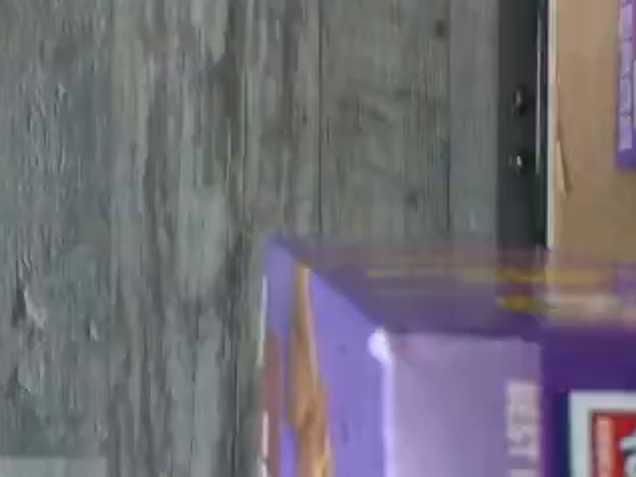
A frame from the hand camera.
Of the spot at pixel (570, 9) and the spot at pixel (494, 17), the lower depth value goes to the spot at pixel (570, 9).
The direct distance between the spot at pixel (241, 145) and the spot at pixel (231, 95) works out to 2 cm.
Measured point to point, the spot at pixel (570, 9) and the spot at pixel (494, 17) are 7 cm apart.
